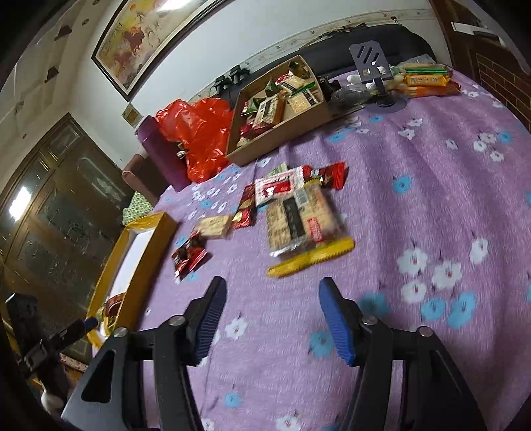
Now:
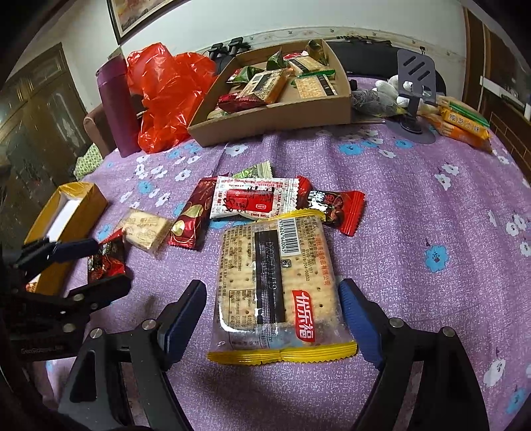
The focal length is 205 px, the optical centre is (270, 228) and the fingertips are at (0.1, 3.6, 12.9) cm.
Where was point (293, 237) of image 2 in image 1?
[303, 195]
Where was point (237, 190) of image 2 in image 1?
[268, 184]
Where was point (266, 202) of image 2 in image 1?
[286, 185]
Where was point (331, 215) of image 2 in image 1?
[324, 180]
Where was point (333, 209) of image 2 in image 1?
[326, 176]
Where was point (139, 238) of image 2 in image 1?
[212, 231]
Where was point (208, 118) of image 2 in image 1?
[238, 146]
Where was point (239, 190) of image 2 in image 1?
[269, 183]
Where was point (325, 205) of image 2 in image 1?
[320, 175]
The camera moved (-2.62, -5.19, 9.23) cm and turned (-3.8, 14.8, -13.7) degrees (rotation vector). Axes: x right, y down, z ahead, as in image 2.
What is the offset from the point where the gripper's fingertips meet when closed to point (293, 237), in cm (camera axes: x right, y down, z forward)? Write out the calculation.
Match in image 1: (303, 195)
Lens distortion: small
Corrected for the turn = (303, 195) rotated by (3.8, -14.8, 13.7) degrees = (259, 184)
Shift in y = 184 - 237 = -53 px
Pixels from centre = 184 - 228 = -44 px
Depth = (focal length * move down - pixels from centre * move ahead) / shift = (205 * (-5.19) - (-44) * 9.23) / (-53) = (-1063.95 - (-406.12)) / (-53) = -657.83 / (-53) = 12.4 cm
Right of the camera = (x - centre x) * depth / focal length = (293 - 270) * 12.4 / 205 = 1.4 cm
Down from the camera = (y - centre y) * depth / focal length = (237 - 228) * 12.4 / 205 = 0.5 cm
From the fingertips = (right, down, depth) - fingertips = (1.4, 0.5, 12.4) - (0.1, 3.6, 12.9) = (1.3, -3.1, -0.5) cm
Between the fingers? no
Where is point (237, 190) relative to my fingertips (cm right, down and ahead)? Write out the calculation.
Match in image 1: (268, 184)
Lens distortion: small
Corrected for the turn = (268, 184) rotated by (3.8, -14.8, 13.7) degrees = (227, 162)
Shift in y = 162 - 190 = -28 px
Pixels from centre = 162 - 228 = -66 px
Depth = (focal length * move down - pixels from centre * move ahead) / shift = (205 * (-5.19) - (-66) * 9.23) / (-28) = (-1063.95 - (-609.18)) / (-28) = -454.77 / (-28) = 16.2 cm
Right of the camera = (x - centre x) * depth / focal length = (237 - 270) * 16.2 / 205 = -2.6 cm
Down from the camera = (y - centre y) * depth / focal length = (190 - 228) * 16.2 / 205 = -3.0 cm
From the fingertips = (right, down, depth) - fingertips = (-2.6, -3.0, 16.2) - (0.1, 3.6, 12.9) = (-2.7, -6.6, 3.3) cm
Between the fingers? no
